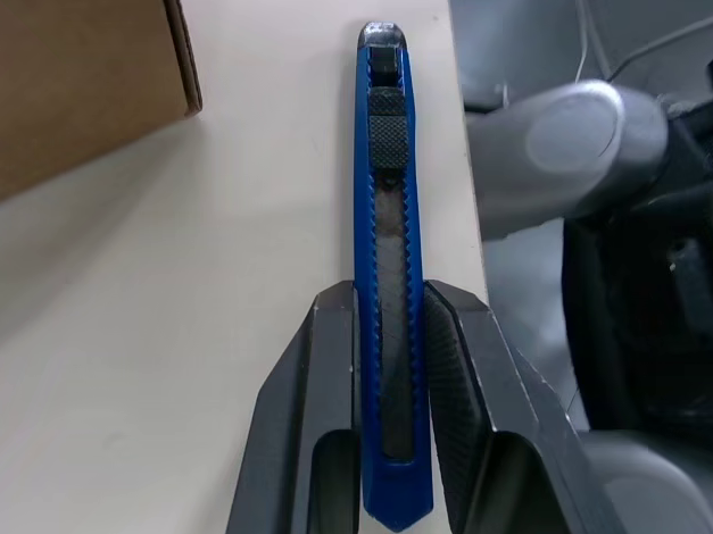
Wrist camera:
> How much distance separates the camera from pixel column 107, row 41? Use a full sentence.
The z-distance from the camera to pixel column 107, row 41 is 8.3 centimeters.
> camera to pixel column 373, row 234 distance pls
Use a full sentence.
Along the camera's viewing axis, pixel column 373, row 234 is 10.2 centimeters out.
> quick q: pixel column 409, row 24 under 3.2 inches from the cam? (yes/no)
no
